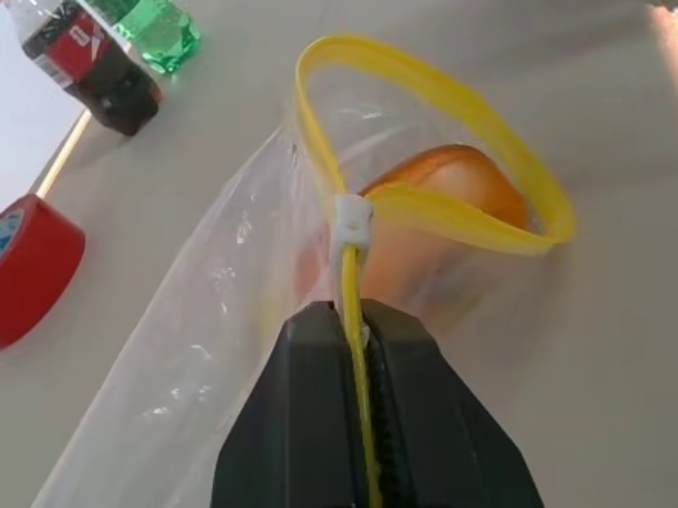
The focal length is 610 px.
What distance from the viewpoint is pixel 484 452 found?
0.066 m

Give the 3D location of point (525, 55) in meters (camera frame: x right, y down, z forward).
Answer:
(0.082, -0.088, 0.276)

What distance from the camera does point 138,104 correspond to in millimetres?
571

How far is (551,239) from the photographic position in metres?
0.184

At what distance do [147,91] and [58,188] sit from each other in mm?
163

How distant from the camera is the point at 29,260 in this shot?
0.445m

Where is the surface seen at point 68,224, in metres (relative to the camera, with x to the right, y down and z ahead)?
(-0.225, -0.025, 0.487)

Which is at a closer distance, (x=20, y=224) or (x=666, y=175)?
(x=666, y=175)

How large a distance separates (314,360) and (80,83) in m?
0.541

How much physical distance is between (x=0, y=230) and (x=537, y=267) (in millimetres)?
440

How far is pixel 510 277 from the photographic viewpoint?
0.645 feet

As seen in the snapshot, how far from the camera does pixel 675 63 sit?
8.76 inches

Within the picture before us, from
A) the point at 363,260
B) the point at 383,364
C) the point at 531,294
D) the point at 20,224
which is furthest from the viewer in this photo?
the point at 20,224

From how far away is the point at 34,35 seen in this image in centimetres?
49.7

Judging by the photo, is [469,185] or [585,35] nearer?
[469,185]

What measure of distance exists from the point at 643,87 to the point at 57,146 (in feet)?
2.168

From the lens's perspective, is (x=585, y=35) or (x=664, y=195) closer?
(x=664, y=195)

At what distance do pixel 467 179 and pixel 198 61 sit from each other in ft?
1.550

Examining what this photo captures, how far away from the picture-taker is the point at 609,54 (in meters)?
0.245

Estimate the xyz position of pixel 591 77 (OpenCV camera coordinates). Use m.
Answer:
(0.097, -0.068, 0.243)

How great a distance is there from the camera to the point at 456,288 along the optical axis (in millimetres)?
205

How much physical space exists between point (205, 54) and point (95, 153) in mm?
161

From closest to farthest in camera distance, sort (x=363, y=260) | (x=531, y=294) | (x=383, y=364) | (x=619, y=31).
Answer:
(x=383, y=364), (x=363, y=260), (x=531, y=294), (x=619, y=31)
